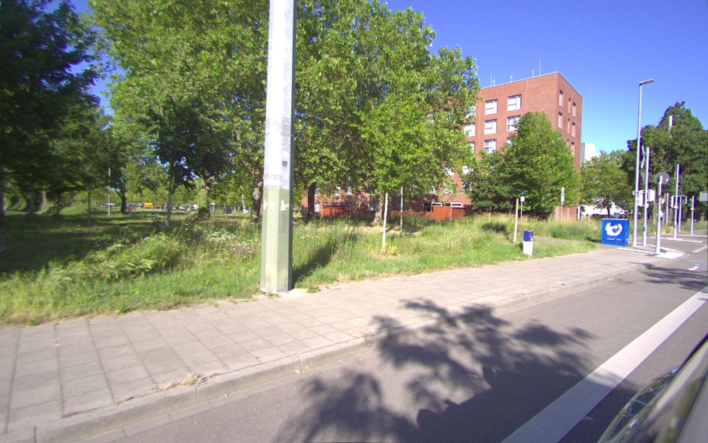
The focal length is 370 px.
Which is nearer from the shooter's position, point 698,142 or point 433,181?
point 433,181

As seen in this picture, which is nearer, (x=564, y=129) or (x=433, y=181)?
(x=433, y=181)

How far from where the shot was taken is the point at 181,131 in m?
13.0

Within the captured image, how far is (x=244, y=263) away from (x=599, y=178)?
249 ft

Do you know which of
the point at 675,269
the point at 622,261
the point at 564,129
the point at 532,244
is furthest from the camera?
the point at 564,129

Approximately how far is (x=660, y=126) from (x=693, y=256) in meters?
32.5

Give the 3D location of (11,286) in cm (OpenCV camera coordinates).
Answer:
(-491, 96, 531)

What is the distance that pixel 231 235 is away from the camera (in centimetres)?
967

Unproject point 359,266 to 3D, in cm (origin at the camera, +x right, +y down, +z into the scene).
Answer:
(24, 111, 852)

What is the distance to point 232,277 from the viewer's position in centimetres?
695

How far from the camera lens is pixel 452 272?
8771mm

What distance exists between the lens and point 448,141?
20639 millimetres

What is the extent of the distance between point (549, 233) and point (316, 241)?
18.0m

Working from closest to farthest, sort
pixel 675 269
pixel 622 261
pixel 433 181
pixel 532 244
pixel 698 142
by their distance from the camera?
pixel 675 269 → pixel 622 261 → pixel 532 244 → pixel 433 181 → pixel 698 142

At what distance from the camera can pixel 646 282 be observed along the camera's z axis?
916 centimetres

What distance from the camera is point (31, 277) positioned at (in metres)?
5.27

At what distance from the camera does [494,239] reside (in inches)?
605

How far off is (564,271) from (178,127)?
507 inches

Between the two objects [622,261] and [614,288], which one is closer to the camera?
[614,288]

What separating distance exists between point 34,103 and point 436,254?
10.2 metres

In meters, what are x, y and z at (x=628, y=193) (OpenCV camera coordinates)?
(48.88, -4.05, 64.13)

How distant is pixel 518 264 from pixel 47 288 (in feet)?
35.1

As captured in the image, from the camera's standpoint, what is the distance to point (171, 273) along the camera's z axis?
680cm
